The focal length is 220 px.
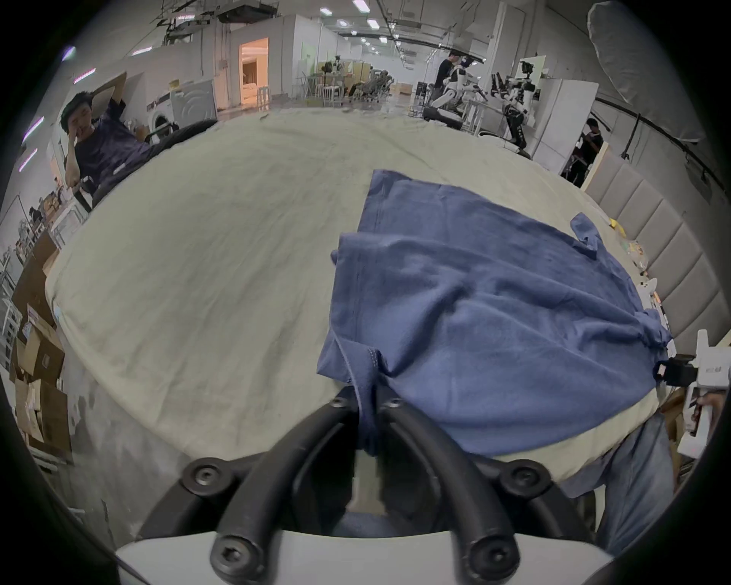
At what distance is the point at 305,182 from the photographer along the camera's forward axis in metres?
0.259

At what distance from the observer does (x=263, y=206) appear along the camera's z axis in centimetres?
22.0

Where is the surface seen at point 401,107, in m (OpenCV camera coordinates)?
(0.829, -4.373, 3.840)

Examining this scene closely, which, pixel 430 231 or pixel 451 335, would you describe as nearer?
pixel 451 335

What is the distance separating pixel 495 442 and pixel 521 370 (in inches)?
2.23

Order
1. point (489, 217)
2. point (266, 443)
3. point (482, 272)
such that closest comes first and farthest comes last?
point (266, 443) → point (482, 272) → point (489, 217)

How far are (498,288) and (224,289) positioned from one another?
0.239m

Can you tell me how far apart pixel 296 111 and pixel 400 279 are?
0.935 meters

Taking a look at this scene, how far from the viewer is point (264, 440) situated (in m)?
0.101

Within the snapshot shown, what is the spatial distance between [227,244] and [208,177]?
0.708ft

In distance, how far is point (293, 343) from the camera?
139 millimetres

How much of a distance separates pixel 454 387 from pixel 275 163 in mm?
382

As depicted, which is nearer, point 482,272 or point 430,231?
point 482,272

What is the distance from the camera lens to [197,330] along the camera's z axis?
0.433 ft

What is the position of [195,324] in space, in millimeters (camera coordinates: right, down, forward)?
(-132, 24, 134)

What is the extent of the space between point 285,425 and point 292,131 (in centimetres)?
60.2

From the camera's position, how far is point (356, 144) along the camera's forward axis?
14.66 inches

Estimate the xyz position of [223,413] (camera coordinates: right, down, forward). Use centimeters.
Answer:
(-9.0, 7.6, 10.5)

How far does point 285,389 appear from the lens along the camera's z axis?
12.1 cm

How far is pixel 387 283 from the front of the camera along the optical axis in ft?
0.539

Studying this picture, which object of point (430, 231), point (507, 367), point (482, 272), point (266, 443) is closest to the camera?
point (266, 443)

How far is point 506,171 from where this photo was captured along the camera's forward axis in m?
0.457

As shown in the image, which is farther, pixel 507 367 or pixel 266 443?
pixel 507 367
